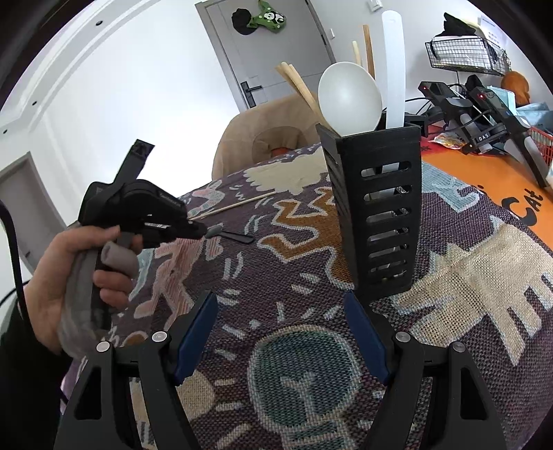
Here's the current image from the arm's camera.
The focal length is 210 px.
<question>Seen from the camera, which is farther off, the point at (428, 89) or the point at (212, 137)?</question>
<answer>point at (212, 137)</answer>
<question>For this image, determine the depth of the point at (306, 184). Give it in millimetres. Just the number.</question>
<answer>341</answer>
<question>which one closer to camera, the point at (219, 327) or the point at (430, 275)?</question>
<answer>point at (430, 275)</answer>
